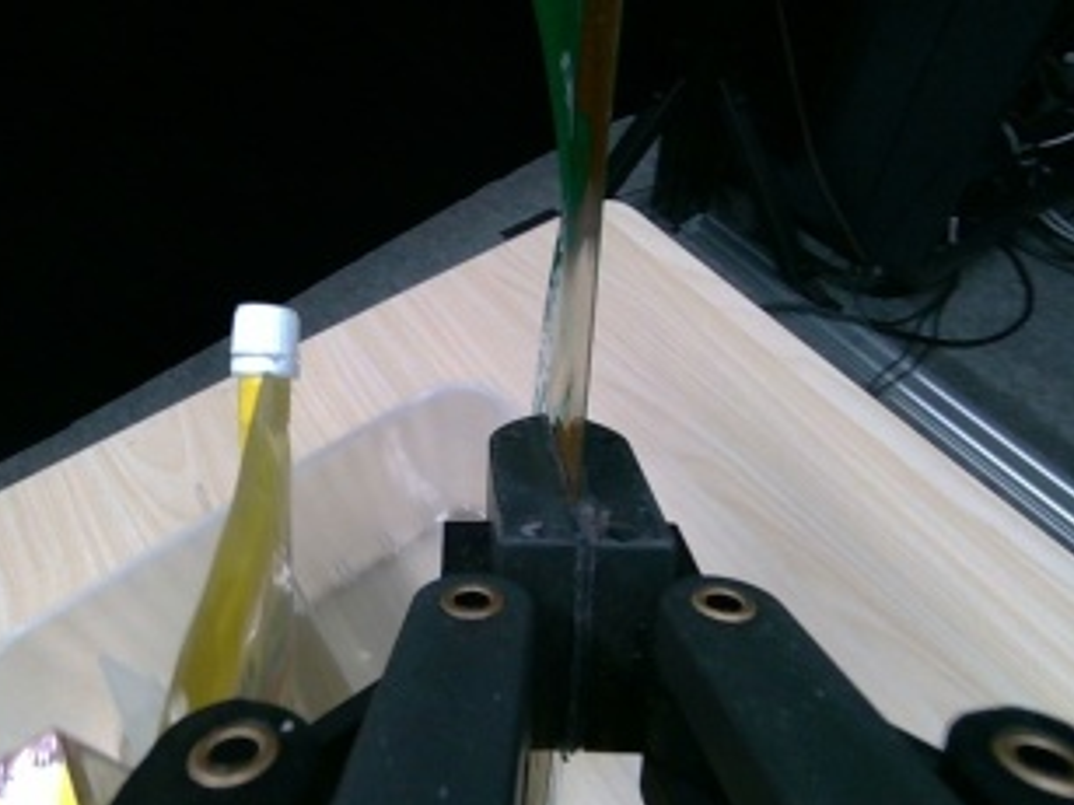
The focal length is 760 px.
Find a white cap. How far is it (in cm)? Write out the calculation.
Pixel: (267, 323)
Edge pixels: (232, 341), (295, 341)
Size in pixels = 295 - 232 = 63 px
Real size ≈ 1.8 cm
Distance = focal length · real size / size in pixels = 760 · 1.8 / 63 = 21.7 cm
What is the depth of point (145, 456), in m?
0.44
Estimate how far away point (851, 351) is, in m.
1.31
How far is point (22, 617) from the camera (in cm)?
38.8
